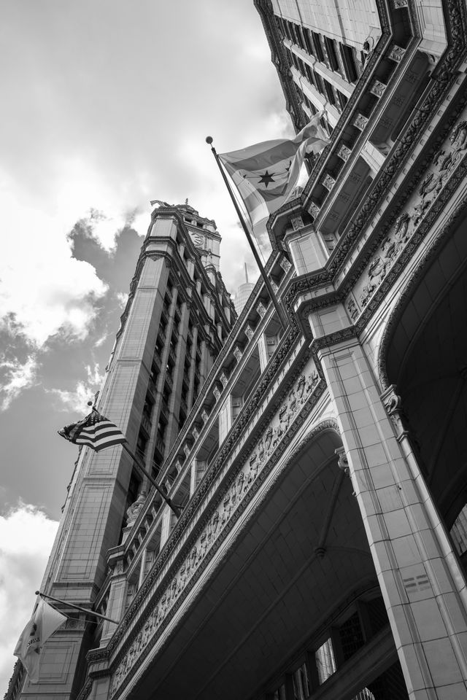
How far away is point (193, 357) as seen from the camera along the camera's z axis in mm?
61469

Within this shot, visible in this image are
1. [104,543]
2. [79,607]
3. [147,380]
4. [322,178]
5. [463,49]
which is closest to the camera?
[463,49]

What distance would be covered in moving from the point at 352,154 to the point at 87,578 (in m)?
25.3

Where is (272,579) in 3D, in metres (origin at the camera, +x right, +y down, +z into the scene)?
(1.16, 6.84, 16.34)

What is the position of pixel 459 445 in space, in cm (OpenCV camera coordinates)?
(587, 250, 1427)

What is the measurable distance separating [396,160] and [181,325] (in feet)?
159

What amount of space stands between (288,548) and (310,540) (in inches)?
26.4

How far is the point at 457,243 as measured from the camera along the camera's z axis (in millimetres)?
11516

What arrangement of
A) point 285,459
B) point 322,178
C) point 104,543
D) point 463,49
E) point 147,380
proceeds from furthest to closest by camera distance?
point 147,380 → point 104,543 → point 322,178 → point 285,459 → point 463,49

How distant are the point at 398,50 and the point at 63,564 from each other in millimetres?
28957

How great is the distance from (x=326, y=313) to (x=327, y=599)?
8.92 m

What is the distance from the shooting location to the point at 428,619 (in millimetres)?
8188

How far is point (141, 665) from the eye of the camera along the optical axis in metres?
19.3

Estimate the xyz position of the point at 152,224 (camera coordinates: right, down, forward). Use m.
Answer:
(-10.08, -15.64, 68.56)

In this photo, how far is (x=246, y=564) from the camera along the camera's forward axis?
16.1 m

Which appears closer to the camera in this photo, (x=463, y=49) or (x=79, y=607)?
(x=463, y=49)

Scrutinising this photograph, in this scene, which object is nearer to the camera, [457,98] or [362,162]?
[457,98]

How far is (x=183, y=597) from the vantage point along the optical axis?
18.0 metres

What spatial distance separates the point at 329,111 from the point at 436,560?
32059mm

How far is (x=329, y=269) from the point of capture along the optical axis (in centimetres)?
1466

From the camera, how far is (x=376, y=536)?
9430 mm

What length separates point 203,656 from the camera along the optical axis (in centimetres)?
1858

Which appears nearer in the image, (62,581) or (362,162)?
(362,162)
